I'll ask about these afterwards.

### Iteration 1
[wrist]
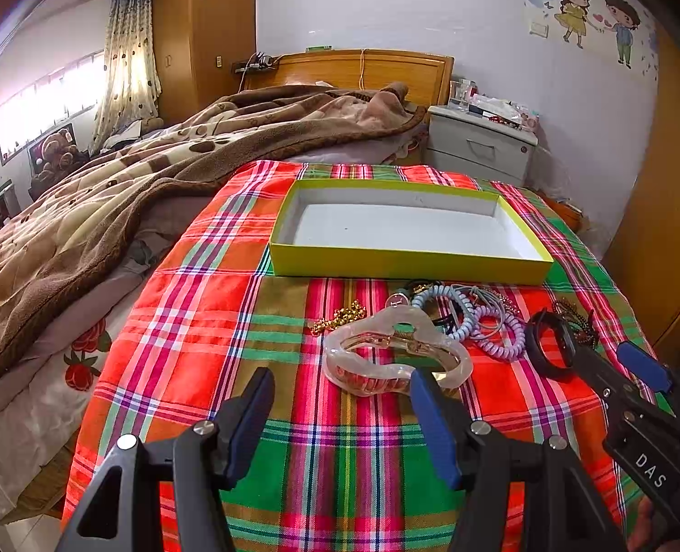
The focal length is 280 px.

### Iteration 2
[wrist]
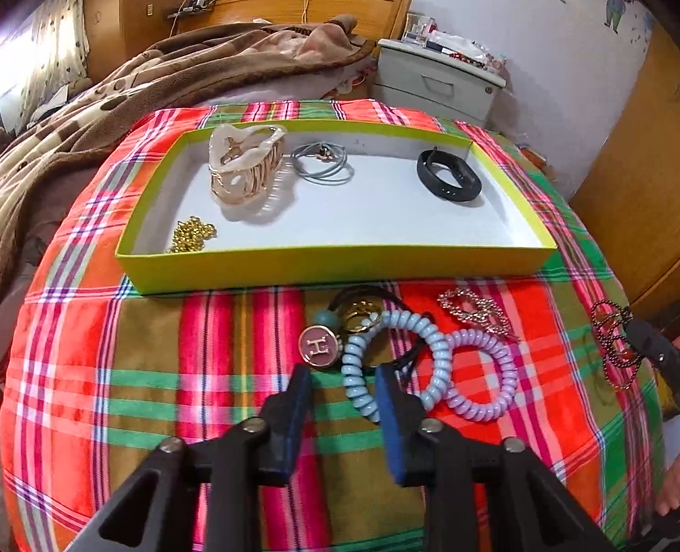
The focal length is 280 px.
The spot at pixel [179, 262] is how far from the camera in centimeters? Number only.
11.8
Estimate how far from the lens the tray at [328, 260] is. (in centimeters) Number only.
13.4
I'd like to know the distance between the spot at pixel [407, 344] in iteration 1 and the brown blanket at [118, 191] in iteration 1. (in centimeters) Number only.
77.3
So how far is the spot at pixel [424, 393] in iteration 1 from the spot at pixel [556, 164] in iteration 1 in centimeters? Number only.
140.0
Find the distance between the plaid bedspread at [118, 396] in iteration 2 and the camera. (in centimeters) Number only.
9.8
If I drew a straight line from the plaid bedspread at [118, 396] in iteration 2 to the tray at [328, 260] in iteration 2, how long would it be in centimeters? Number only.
13.0
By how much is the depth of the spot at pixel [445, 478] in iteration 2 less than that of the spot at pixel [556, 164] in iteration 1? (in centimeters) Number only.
88.4
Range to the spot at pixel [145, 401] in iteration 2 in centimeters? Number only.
10.1
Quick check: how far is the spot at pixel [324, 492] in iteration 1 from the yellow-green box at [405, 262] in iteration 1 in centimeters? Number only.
18.2
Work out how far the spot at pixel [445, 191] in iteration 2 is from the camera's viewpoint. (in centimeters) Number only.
21.0
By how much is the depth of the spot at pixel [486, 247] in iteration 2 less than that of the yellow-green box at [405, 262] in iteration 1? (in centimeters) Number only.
8.8
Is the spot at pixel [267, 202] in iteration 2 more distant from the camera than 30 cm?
Nope.
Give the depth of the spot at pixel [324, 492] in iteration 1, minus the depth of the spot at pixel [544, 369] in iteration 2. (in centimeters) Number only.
-2.2
